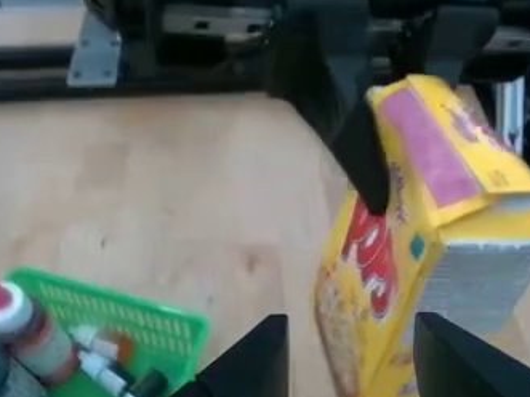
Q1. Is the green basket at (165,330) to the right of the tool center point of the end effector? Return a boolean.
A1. false

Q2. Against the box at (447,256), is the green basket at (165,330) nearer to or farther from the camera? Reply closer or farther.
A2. farther

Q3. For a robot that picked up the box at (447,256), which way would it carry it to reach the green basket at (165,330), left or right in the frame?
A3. left

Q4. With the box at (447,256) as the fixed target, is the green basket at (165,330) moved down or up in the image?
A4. up

